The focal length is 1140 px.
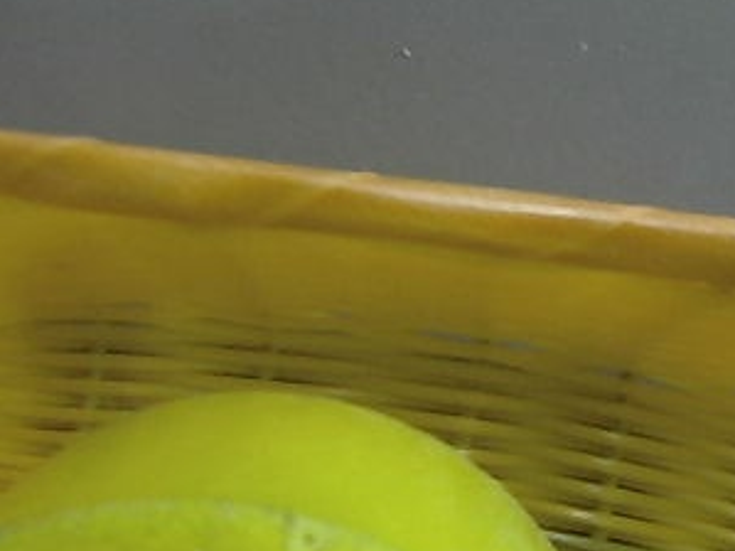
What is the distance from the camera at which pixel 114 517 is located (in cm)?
11.0

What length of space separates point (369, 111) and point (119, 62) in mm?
56

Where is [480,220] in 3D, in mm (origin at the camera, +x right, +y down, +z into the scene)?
(18, -9, 176)

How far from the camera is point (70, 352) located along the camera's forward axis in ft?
0.81

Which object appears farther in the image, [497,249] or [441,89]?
[441,89]

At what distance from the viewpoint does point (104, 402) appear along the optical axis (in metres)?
0.25

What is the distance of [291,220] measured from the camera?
0.592 feet

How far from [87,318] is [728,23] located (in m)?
0.15

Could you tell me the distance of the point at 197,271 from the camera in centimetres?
21.6

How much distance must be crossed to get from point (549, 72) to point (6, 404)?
0.14 m

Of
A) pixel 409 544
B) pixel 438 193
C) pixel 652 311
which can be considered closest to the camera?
pixel 409 544

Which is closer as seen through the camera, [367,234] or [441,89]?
[367,234]

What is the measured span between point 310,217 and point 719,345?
8.4 cm

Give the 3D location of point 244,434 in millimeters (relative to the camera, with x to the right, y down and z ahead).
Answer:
(-13, 17, 126)

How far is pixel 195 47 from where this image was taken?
0.823 ft

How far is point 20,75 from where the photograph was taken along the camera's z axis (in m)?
0.26

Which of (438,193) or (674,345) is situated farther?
(674,345)

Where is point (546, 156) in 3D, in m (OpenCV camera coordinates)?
(0.039, -0.026, 0.243)

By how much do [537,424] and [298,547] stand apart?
133 mm

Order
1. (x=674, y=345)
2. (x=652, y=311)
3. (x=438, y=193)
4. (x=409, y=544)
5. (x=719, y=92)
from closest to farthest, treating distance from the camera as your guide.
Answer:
(x=409, y=544)
(x=438, y=193)
(x=652, y=311)
(x=674, y=345)
(x=719, y=92)

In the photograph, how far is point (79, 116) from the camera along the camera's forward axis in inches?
10.01

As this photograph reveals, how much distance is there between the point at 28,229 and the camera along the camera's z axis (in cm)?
20.2
